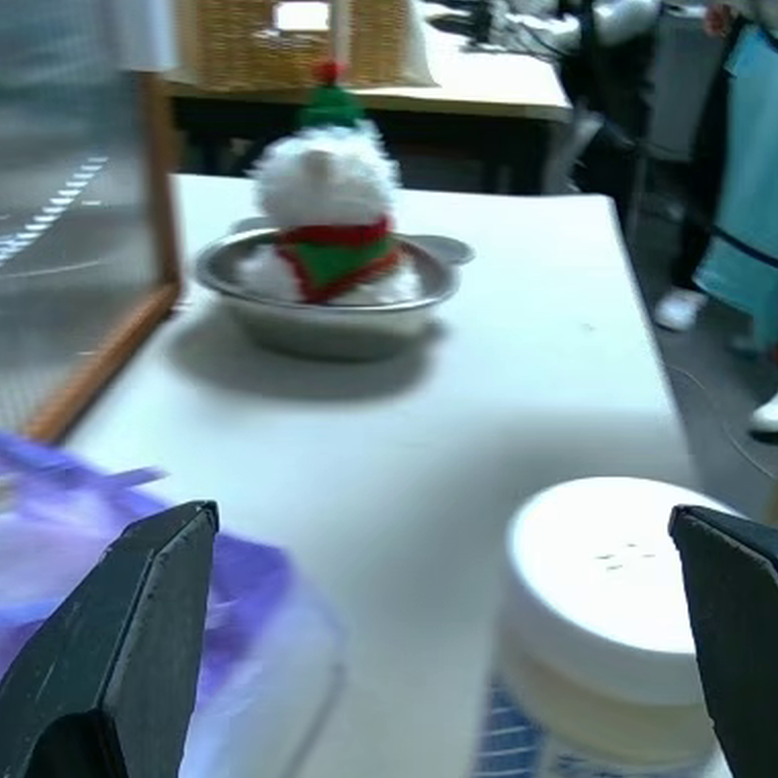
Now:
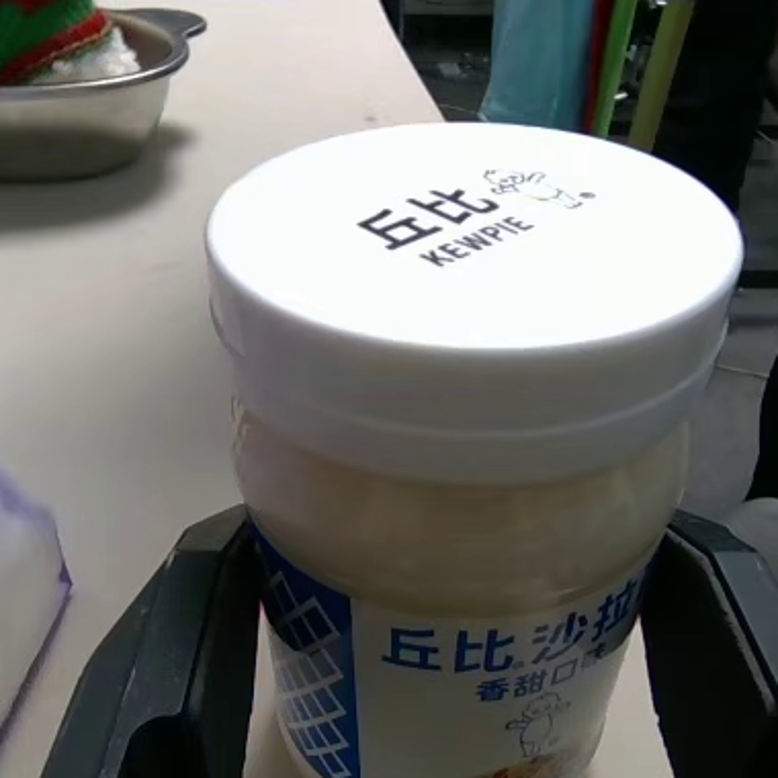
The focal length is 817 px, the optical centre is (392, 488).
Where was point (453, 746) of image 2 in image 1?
out of view
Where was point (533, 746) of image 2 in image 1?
out of view
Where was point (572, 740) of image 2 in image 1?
out of view
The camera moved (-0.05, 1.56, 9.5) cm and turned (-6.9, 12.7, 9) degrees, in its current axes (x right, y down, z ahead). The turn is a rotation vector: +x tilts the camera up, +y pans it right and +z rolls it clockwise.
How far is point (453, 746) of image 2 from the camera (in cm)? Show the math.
In image 1: out of view, so can't triangulate
Depth by eye ≈ 9.8 cm
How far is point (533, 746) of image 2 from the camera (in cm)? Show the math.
In image 1: out of view, so can't triangulate
Depth by eye ≈ 10.2 cm
